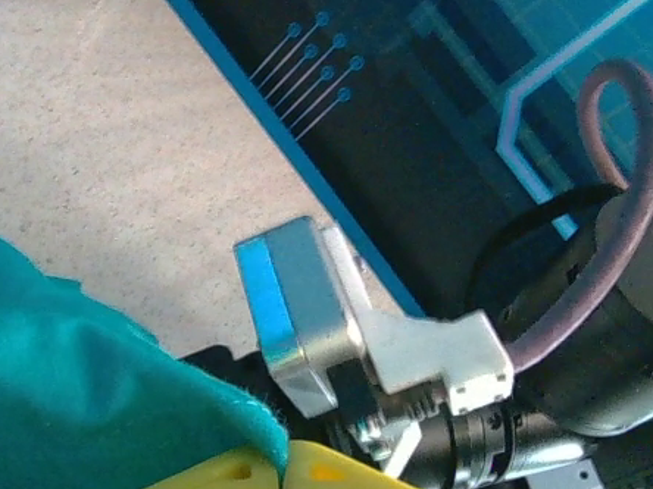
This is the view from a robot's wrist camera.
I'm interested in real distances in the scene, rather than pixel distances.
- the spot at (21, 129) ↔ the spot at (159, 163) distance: 0.137 m
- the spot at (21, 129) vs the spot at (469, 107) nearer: the spot at (21, 129)
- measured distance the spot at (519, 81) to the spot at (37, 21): 0.521 m
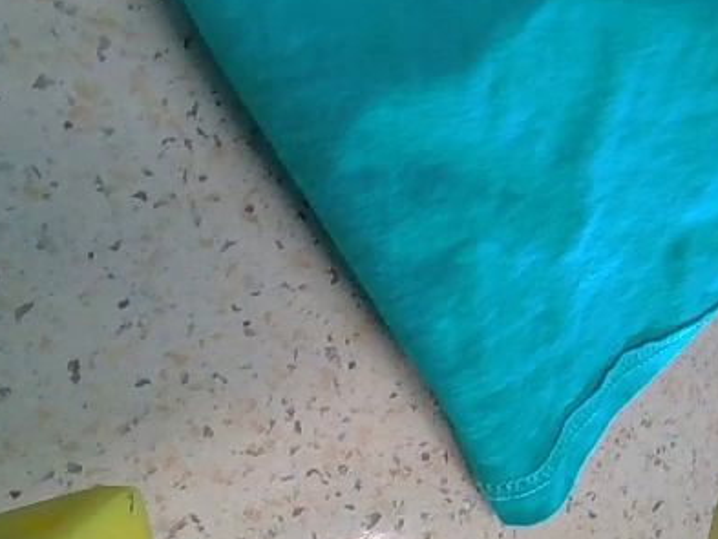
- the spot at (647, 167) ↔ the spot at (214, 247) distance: 0.120 m
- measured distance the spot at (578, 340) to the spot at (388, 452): 0.062 m
